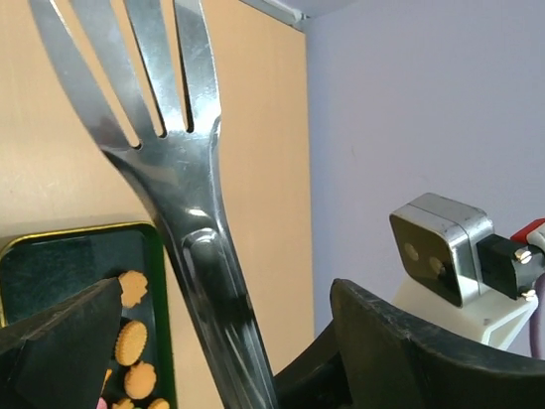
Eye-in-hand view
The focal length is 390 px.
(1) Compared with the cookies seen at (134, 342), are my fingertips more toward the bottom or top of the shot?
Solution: top
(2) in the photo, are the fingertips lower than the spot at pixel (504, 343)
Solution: no
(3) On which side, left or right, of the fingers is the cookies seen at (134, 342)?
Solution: left
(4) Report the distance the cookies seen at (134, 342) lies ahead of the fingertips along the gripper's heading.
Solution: approx. 10.5 centimeters
